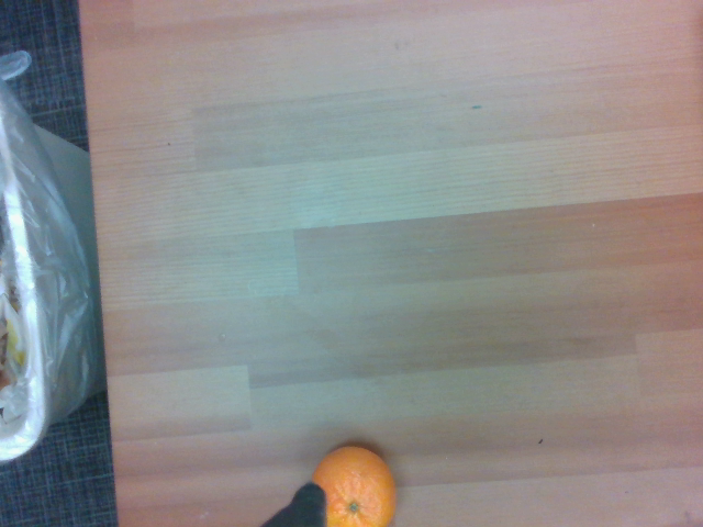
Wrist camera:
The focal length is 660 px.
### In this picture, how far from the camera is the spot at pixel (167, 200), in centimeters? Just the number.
41.4

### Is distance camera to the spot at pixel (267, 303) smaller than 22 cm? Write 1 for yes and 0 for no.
0

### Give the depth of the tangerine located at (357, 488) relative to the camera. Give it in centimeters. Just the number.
38.0

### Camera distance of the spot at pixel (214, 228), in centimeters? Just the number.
41.4

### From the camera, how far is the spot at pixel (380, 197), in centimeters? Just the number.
41.1

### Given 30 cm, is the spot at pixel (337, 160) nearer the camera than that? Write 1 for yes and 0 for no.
0

